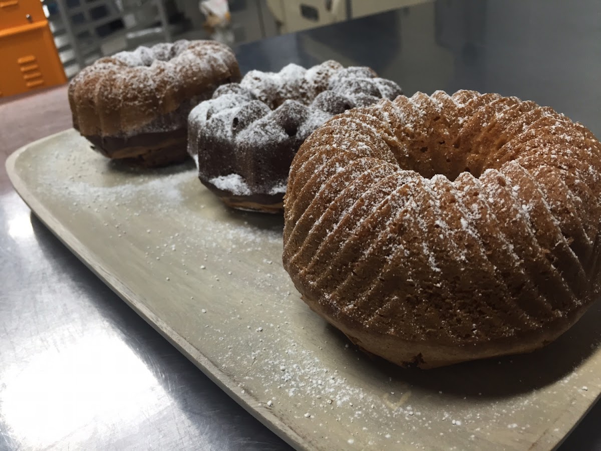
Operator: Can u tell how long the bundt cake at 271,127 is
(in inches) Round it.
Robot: 6 inches
